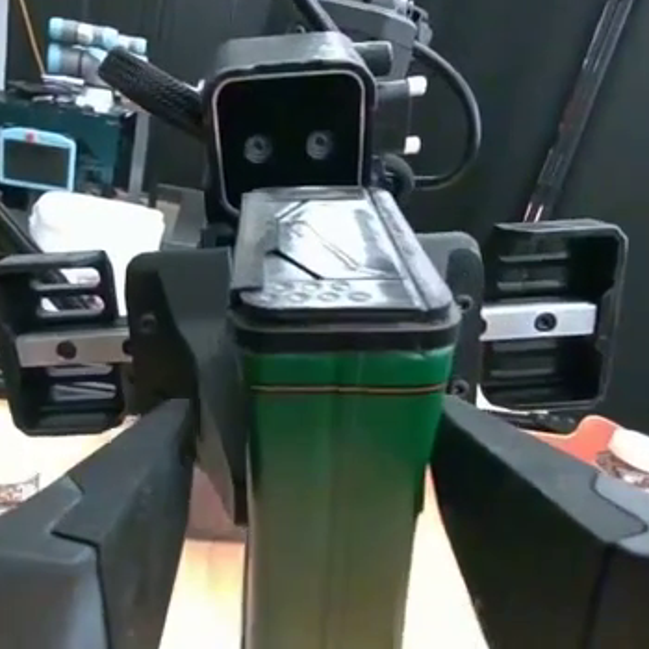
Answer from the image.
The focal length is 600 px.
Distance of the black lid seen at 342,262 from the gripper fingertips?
~0.032 metres
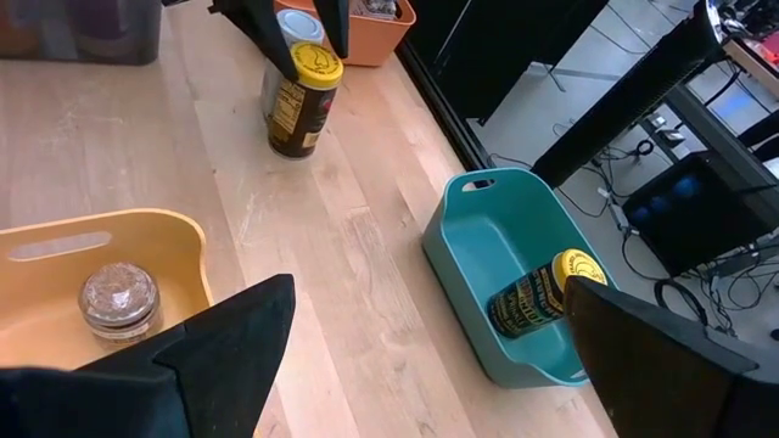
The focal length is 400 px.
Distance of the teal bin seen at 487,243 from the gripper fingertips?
~0.353 metres
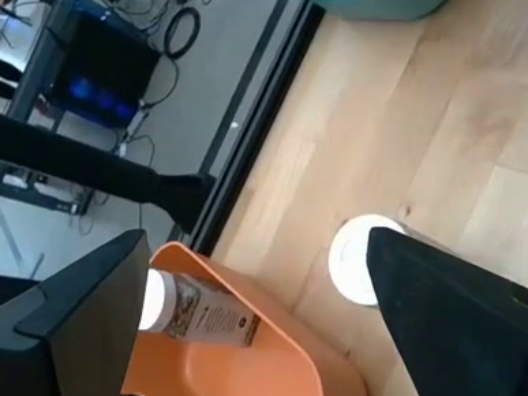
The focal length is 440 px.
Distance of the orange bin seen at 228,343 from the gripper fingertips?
~0.281 metres
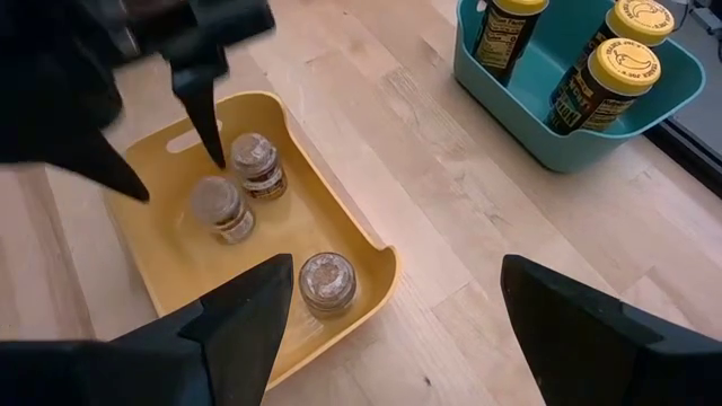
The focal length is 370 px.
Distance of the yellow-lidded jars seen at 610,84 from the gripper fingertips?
~0.265 metres
